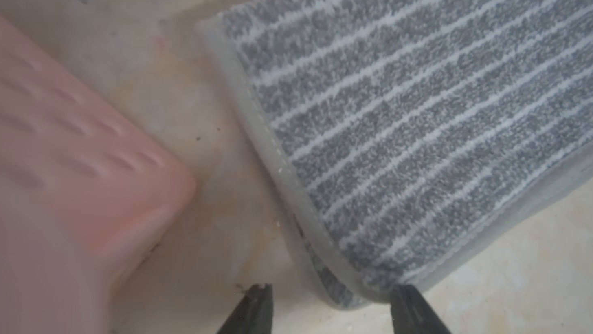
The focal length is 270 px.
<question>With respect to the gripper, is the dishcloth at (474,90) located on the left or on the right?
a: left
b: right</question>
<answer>b: right</answer>
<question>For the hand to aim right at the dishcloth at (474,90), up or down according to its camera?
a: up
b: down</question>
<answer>a: up</answer>
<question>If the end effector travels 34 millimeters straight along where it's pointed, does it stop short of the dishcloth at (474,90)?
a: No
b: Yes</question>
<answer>b: Yes</answer>
